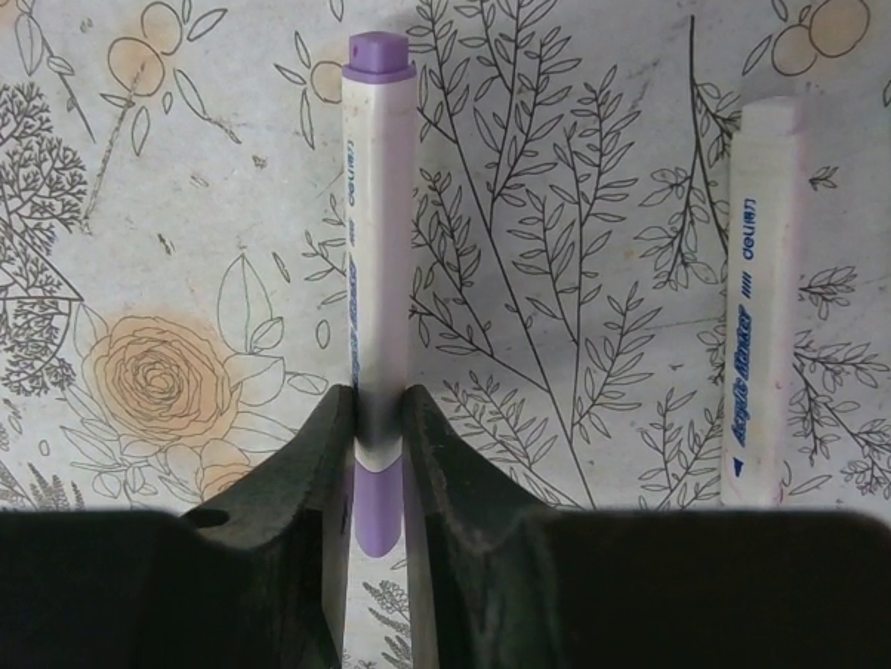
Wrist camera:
Query: Find the distance between the purple-capped white marker and the camera. Report lengths in inches.
Result: 4.2
Query: What's the purple-capped white marker's width, in inches?
Result: 0.4
